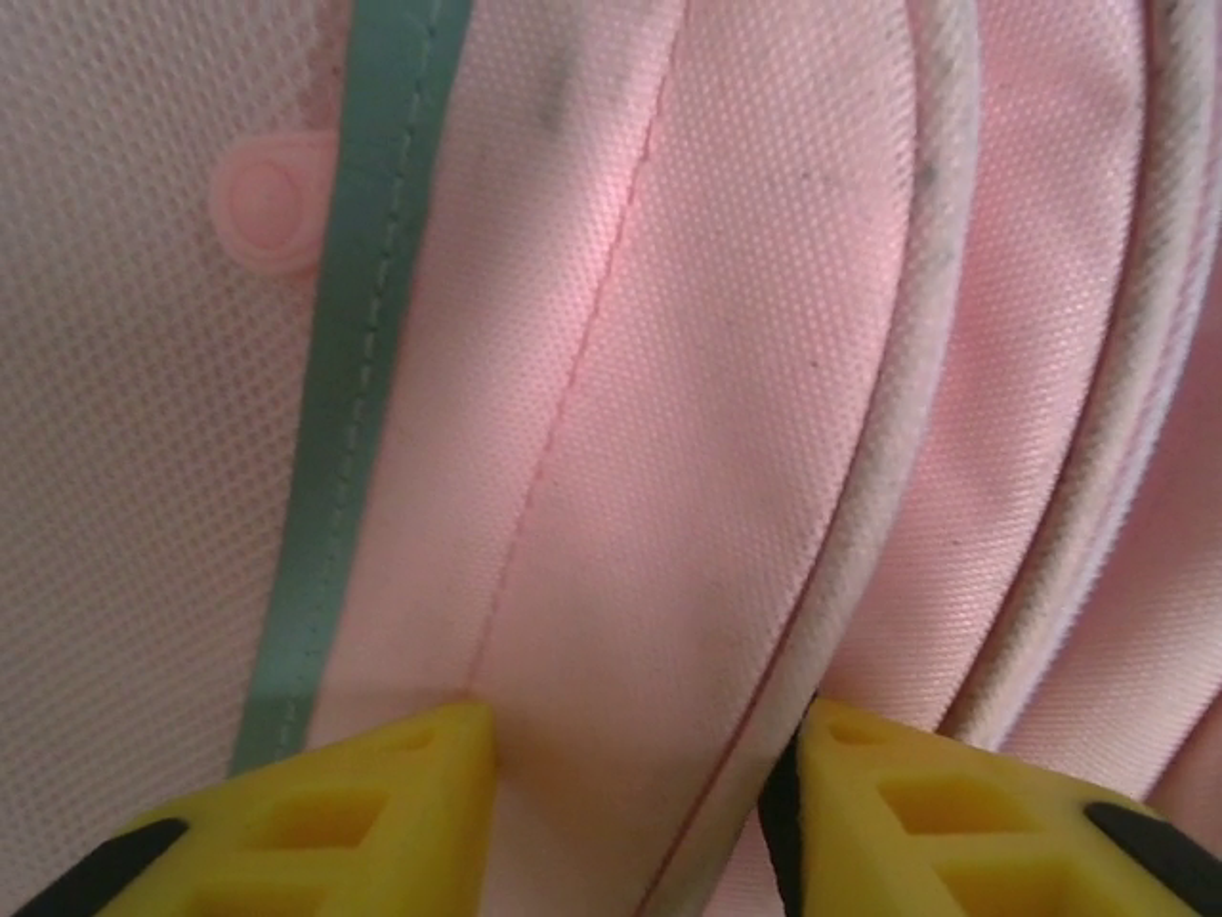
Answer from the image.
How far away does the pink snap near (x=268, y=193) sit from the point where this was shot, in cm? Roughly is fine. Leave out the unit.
8
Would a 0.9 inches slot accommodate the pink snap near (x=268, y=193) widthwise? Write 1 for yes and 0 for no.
1
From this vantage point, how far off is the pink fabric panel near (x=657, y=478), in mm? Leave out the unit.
78
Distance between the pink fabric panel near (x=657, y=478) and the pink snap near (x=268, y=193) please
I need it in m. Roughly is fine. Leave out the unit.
0.05
